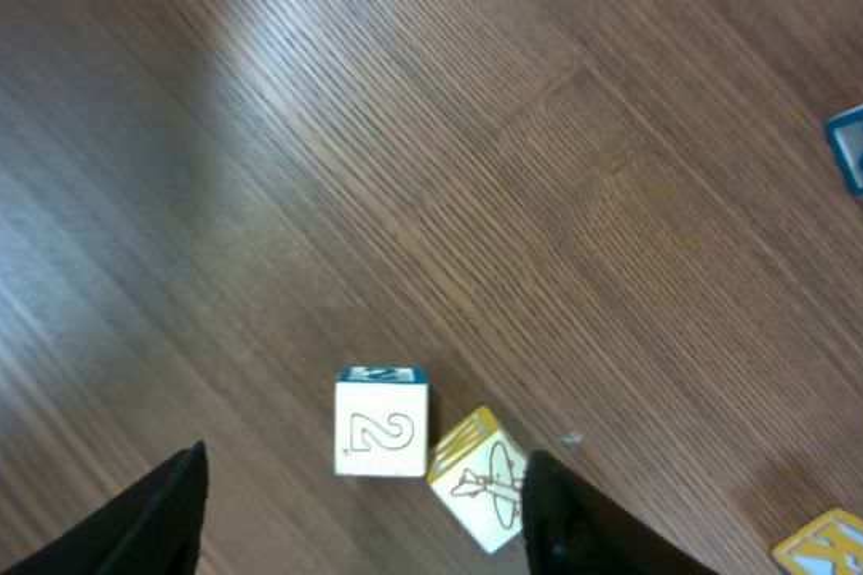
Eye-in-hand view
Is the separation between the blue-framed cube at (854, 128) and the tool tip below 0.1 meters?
No
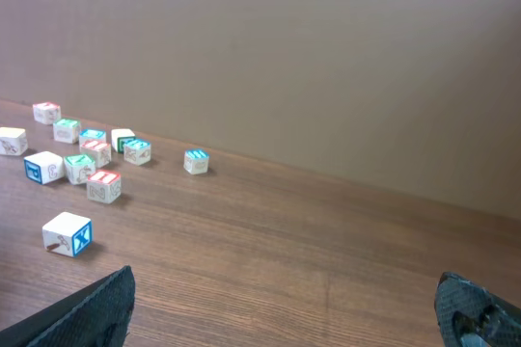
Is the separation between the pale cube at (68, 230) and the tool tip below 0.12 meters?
No
